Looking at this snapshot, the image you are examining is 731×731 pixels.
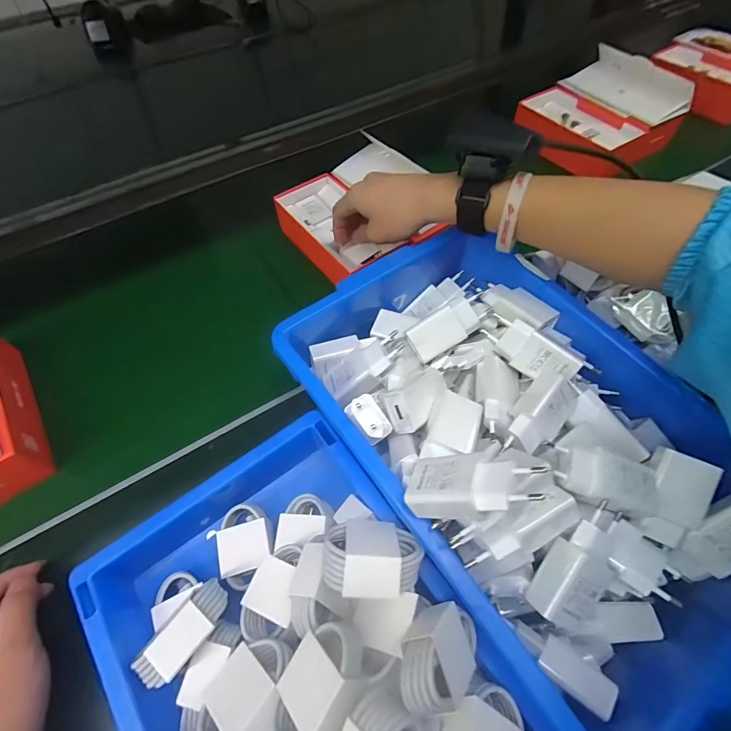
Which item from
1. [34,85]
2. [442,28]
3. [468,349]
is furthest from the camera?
[442,28]

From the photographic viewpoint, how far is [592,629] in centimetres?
25.9

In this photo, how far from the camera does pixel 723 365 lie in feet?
0.760

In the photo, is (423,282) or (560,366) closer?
(560,366)

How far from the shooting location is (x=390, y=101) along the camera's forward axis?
2.090ft

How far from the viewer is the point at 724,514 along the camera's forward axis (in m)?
0.267

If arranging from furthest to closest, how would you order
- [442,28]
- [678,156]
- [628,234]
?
[442,28]
[678,156]
[628,234]

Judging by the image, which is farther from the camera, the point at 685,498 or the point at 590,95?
the point at 590,95

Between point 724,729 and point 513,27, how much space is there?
5.580ft

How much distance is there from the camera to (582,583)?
247 millimetres

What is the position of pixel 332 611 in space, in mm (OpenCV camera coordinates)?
(-22, 165, 263)

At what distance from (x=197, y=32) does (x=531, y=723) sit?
144.6 cm

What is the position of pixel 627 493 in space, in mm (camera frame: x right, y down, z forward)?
(179, 87, 268)

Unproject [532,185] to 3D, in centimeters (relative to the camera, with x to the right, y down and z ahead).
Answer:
(14.5, -15.7, 34.2)

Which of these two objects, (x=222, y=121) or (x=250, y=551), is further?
(x=222, y=121)

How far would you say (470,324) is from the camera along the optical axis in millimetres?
360

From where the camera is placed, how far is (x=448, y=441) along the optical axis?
0.952ft

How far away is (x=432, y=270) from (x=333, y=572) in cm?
30.8

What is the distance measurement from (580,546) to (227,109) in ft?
3.961

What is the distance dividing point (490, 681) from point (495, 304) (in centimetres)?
28.6

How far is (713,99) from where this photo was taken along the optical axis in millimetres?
660

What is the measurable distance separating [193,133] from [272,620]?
1.184 m

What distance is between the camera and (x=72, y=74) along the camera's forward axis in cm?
89.7
